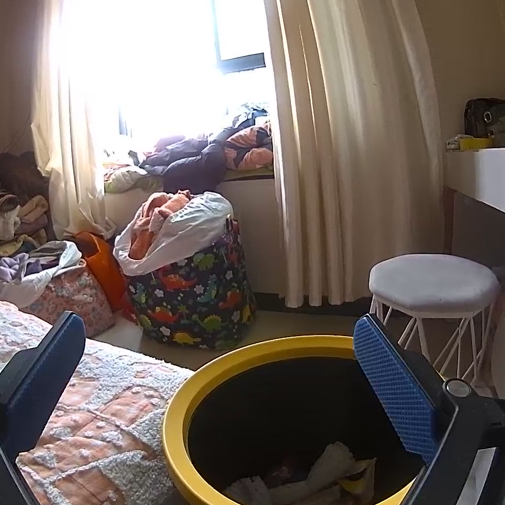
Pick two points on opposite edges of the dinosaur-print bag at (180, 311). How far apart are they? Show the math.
Real span ≈ 51.2 cm
Opposite edges: (144, 332), (246, 274)
Span in the image = sqrt((246 - 144)^2 + (332 - 274)^2) = 117 px
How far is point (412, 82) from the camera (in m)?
1.037
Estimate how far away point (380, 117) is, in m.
1.109
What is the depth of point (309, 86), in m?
1.188
